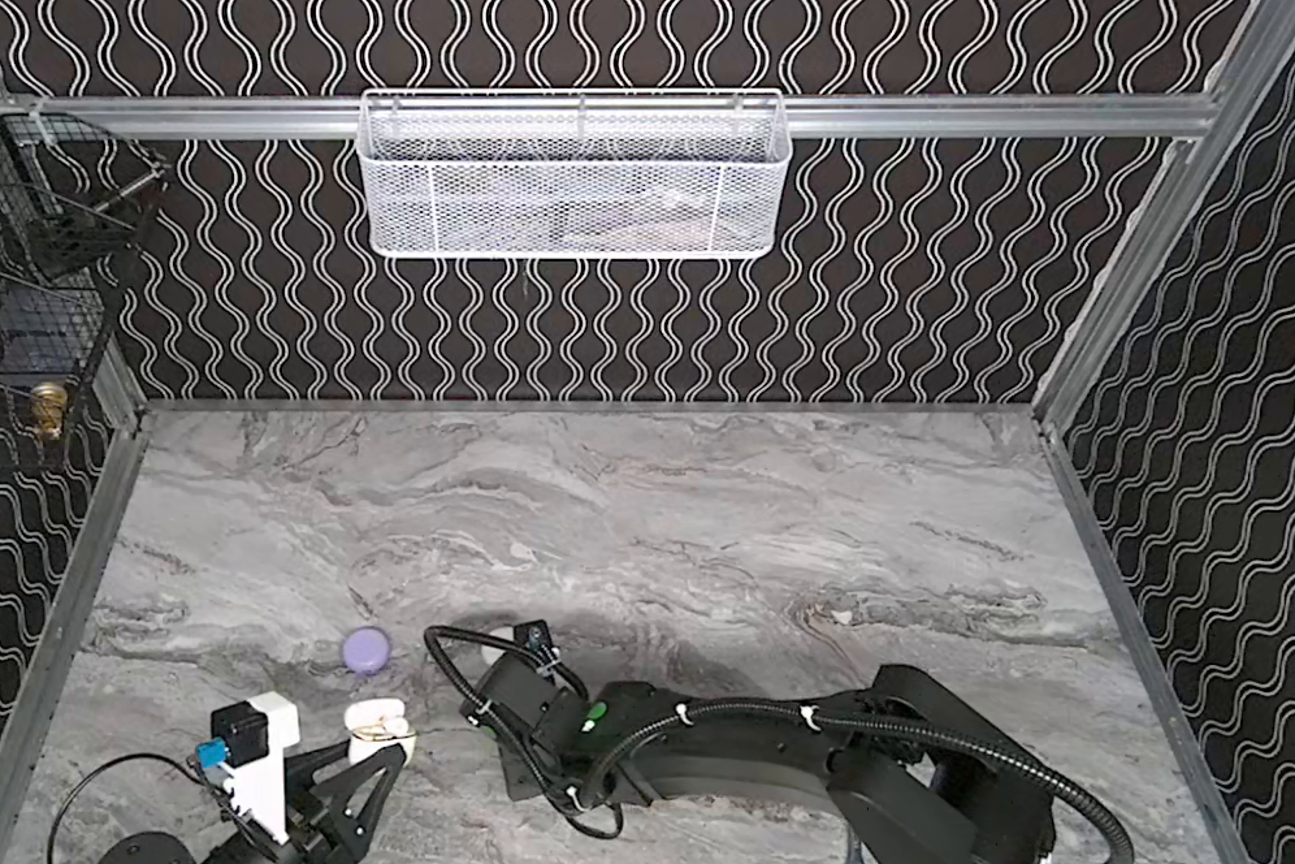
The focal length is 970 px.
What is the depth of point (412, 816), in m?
0.91
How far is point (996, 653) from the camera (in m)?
1.01
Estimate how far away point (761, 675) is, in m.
0.99
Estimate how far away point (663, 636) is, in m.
1.02
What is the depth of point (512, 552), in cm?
109.2
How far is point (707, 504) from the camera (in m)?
1.15
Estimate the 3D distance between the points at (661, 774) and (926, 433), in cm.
75.1
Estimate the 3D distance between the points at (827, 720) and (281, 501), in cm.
75.6
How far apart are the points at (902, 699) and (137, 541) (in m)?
0.87
